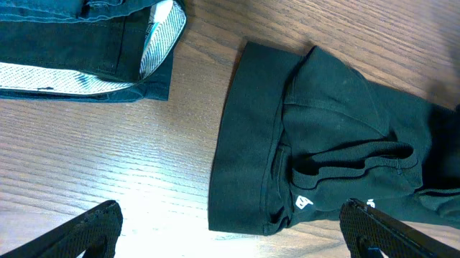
Measured left/right from the fingertips, the blue garments at <79, 36> sits 10.7 cm to the left.
The distance from the camera to the blue garments at <79, 36> is 16.3 cm.
The gripper's vertical error to the blue garments at <79, 36>, expressed in its own frame, is 6.0 cm up.
